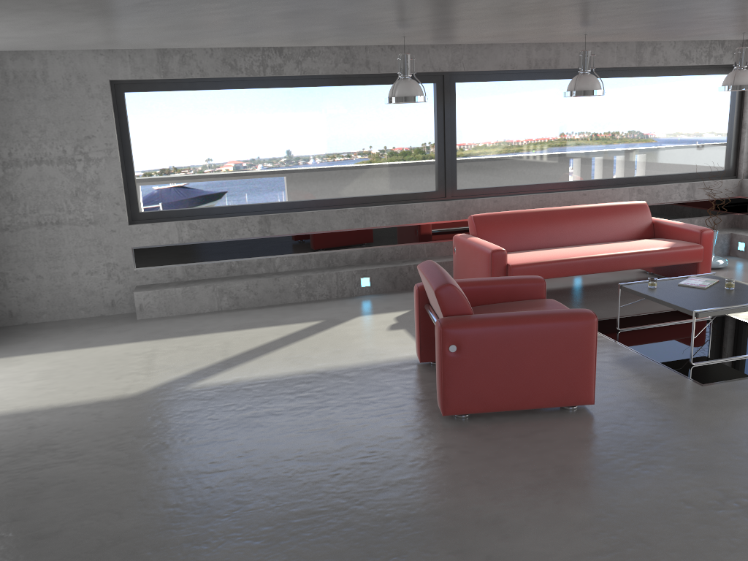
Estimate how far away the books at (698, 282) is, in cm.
569.6
